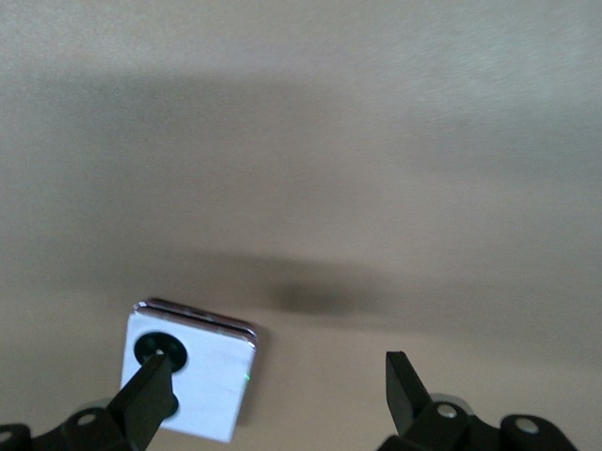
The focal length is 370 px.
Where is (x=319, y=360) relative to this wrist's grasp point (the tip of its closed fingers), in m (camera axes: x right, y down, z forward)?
(0.021, 0.022, 0.059)

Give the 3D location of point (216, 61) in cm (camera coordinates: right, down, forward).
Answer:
(-4.0, -7.6, 16.7)

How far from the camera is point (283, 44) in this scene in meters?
0.163

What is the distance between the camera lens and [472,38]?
157 mm

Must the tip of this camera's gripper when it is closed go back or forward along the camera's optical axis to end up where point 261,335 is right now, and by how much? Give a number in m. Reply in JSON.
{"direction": "forward", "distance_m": 0.056}

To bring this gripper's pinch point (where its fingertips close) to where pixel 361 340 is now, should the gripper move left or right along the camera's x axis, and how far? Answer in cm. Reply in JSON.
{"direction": "right", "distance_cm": 4.5}

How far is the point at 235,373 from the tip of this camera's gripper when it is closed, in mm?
59

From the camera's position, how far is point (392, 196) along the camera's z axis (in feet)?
0.605

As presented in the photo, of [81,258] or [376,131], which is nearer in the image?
[376,131]

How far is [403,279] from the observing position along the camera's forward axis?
0.657 feet

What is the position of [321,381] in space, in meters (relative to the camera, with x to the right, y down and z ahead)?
(0.011, 0.097, 0.229)

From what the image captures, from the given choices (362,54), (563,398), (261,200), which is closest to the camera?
(362,54)

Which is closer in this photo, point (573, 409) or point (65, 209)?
point (65, 209)

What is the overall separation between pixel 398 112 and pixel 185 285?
14.8 cm

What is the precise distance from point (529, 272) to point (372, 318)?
87mm

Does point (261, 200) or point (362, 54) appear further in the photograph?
point (261, 200)

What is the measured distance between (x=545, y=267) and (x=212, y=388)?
0.198 metres

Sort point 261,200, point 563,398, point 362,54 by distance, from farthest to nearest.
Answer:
point 563,398 → point 261,200 → point 362,54

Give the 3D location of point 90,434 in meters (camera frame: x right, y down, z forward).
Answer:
(-0.057, 0.055, 0.096)

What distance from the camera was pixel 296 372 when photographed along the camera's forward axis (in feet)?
0.747

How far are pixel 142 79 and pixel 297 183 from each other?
89mm

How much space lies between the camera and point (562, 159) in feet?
0.566

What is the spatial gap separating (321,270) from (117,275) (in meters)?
0.119

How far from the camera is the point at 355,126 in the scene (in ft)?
0.569

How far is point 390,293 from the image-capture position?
20.4 centimetres

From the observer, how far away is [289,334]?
21.8cm
